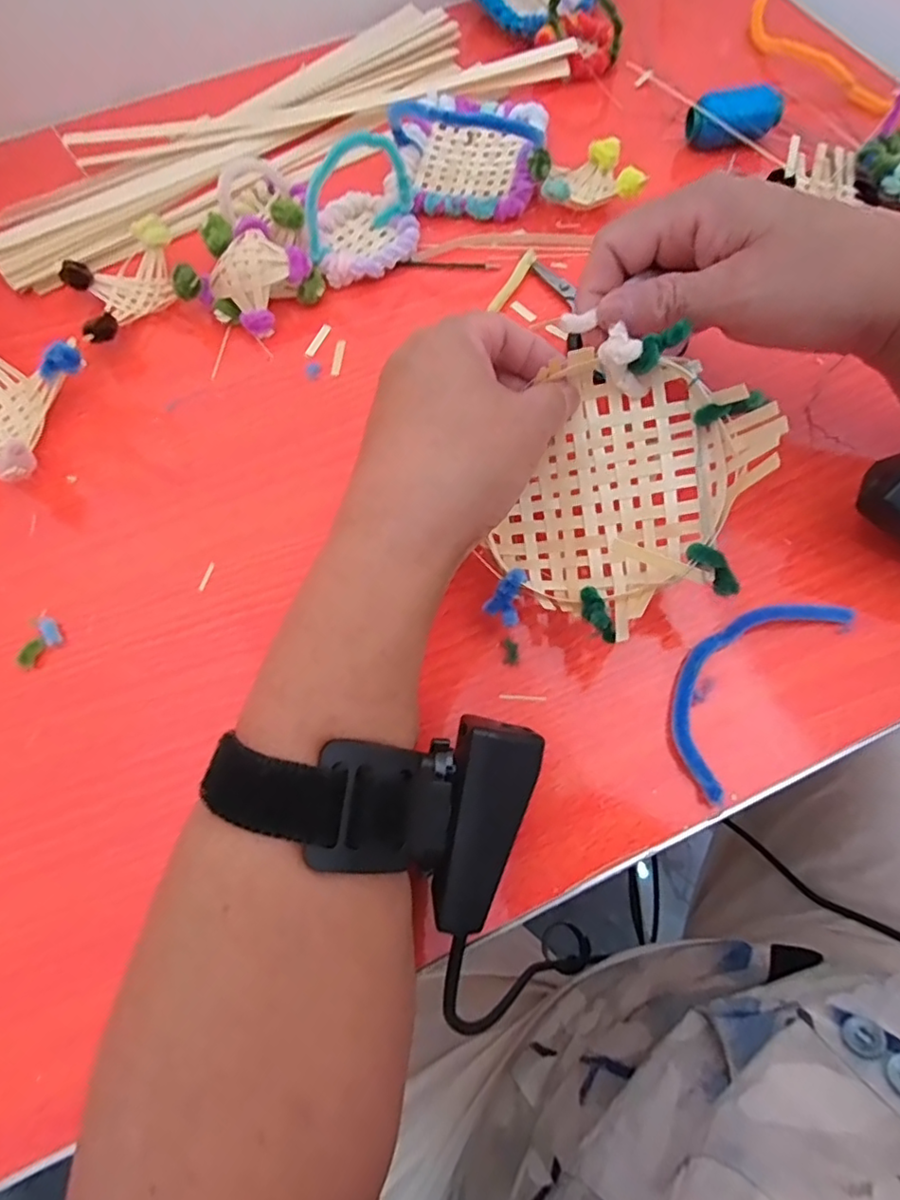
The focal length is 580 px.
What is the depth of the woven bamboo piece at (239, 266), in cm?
33.8
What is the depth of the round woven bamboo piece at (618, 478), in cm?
24.0
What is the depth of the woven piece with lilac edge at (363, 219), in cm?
33.7
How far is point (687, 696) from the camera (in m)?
0.247
